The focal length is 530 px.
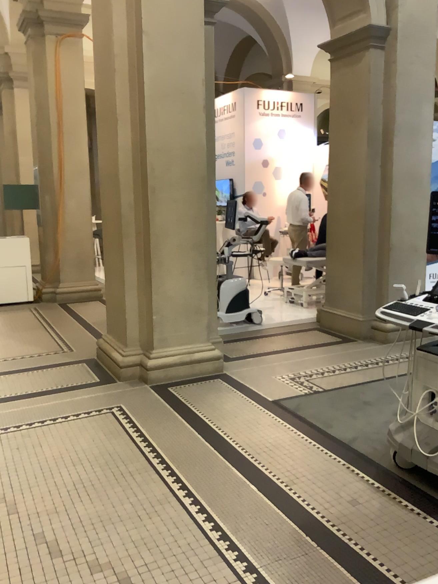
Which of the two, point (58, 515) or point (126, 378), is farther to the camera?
point (126, 378)

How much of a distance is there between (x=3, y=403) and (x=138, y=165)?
2.13 m

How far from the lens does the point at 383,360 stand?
4961 mm

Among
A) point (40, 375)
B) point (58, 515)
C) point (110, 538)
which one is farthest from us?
point (40, 375)

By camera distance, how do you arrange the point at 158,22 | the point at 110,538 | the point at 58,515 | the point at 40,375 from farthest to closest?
the point at 40,375 > the point at 158,22 > the point at 58,515 > the point at 110,538

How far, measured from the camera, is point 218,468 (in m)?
3.09

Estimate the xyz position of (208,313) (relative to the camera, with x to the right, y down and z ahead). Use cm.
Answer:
(-9, 19, 478)

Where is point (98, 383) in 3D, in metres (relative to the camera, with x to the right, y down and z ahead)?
(-1.01, 0.76, 4.49)

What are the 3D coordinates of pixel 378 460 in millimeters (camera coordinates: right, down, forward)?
(934, 987, 3155)

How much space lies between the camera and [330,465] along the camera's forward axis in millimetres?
3097

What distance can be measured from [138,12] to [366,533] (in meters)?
3.89

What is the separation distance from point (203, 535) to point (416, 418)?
4.38 ft

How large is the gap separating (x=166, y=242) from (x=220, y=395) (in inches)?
52.7

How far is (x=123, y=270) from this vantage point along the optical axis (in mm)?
4729

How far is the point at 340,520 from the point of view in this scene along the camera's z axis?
257 cm

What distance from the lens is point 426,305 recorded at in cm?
277

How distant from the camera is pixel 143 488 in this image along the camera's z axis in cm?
289

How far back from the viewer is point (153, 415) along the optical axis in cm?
383

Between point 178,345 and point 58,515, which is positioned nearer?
point 58,515

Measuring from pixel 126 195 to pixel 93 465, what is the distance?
88.7 inches

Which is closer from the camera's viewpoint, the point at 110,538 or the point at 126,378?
the point at 110,538

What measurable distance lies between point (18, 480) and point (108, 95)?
3132mm

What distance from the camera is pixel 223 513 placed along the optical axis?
104 inches
